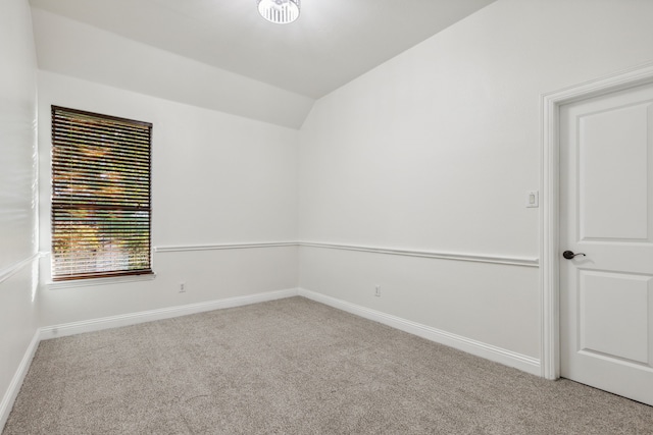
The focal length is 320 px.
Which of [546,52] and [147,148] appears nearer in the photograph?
[546,52]

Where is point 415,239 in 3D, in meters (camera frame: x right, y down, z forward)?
(0.87, 0.22, 3.16)

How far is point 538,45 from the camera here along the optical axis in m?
2.31

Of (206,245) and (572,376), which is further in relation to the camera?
(206,245)

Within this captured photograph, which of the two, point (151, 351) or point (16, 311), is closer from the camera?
point (16, 311)

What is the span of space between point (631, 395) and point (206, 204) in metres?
4.09

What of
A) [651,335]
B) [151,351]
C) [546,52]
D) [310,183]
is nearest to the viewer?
[651,335]

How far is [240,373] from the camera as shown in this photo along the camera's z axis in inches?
92.6

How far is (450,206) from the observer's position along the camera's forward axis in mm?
2861

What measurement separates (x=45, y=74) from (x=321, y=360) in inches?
142

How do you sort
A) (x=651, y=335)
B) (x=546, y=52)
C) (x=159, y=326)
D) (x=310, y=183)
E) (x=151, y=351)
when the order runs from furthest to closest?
(x=310, y=183) > (x=159, y=326) > (x=151, y=351) > (x=546, y=52) > (x=651, y=335)

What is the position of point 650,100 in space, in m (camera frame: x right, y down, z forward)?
(1.93, -0.70, 1.93)

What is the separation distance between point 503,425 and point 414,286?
1484 millimetres

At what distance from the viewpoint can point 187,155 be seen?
383cm

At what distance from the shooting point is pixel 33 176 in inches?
108

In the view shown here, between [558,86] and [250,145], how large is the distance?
3389 millimetres

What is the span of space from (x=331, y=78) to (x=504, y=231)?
102 inches

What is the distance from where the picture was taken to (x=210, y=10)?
2625 millimetres

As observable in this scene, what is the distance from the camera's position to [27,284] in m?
2.46

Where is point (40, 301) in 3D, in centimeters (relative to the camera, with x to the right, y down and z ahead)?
(-267, 78, 302)

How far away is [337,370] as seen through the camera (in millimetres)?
2393

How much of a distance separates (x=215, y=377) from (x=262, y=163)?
2.89 metres

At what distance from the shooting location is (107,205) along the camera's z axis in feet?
11.0
